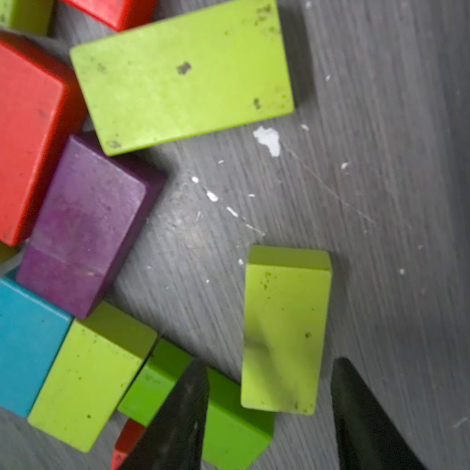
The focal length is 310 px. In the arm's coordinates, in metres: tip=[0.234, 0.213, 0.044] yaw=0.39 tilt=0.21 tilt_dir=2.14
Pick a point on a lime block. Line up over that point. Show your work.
Lime block: pixel (285, 311)
Where the gripper would land: (278, 336)
Offset right in the image ≈ 0.002 m
Offset up in the image ≈ 0.010 m
Image right, in the arm's axes = (cos(yaw), sin(yaw)) = (cos(0.39), sin(0.39)) = (0.925, 0.380)
Image up, in the arm's axes = (-sin(yaw), cos(yaw)) = (-0.380, 0.925)
Move = offset right × image right + offset up × image up = 0.002 × (0.925, 0.380) + 0.010 × (-0.380, 0.925) = (-0.002, 0.010) m
Goal = tip + move = (0.234, 0.213) + (-0.002, 0.010) = (0.232, 0.223) m
Length of the move = √((-0.002)² + 0.010²) = 0.010 m
Lined up before moving (within 0.02 m)? 0.010 < 0.02, so yes
